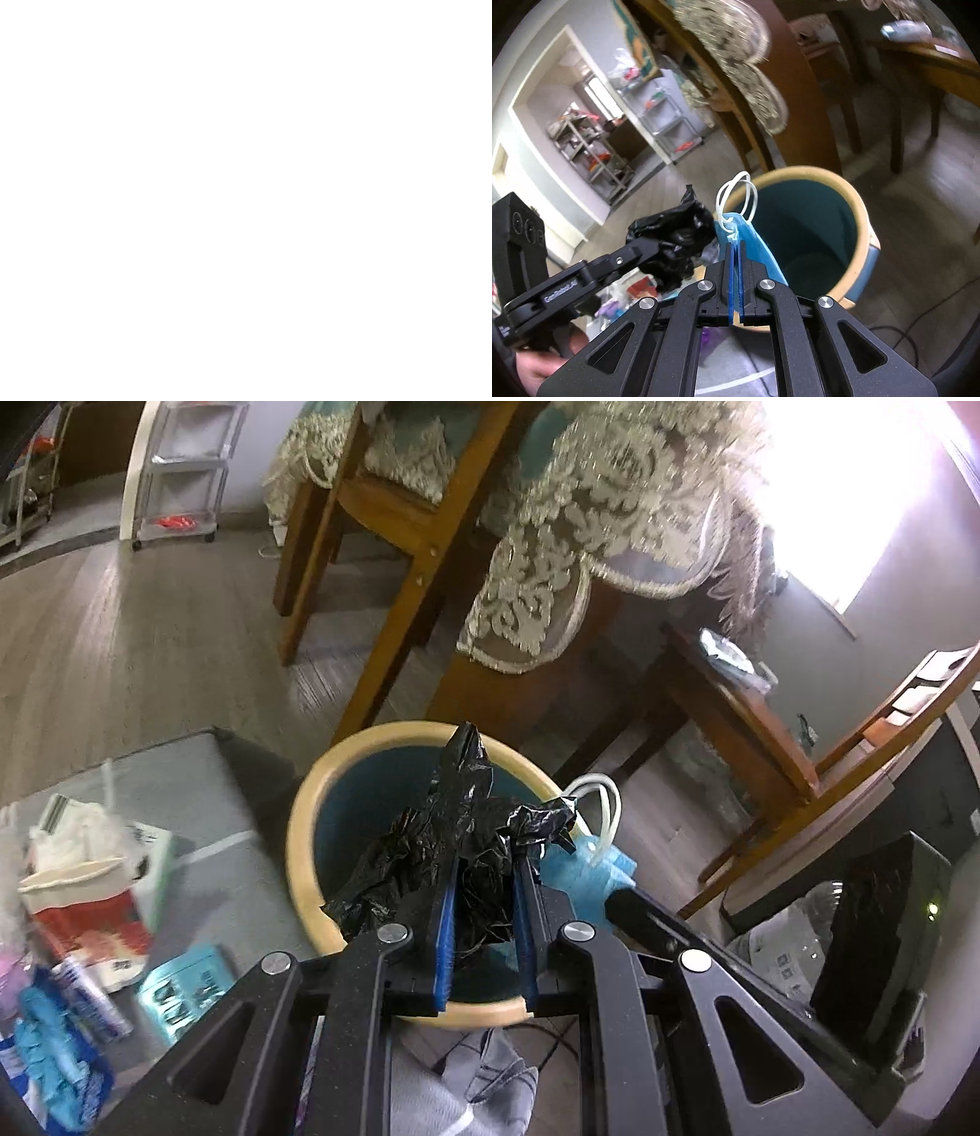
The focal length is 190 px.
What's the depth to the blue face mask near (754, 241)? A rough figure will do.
About 13 cm from the camera.

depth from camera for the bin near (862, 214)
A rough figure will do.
Estimated at 19 cm.

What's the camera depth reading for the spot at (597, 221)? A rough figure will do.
The spot at (597, 221) sits about 176 cm away.

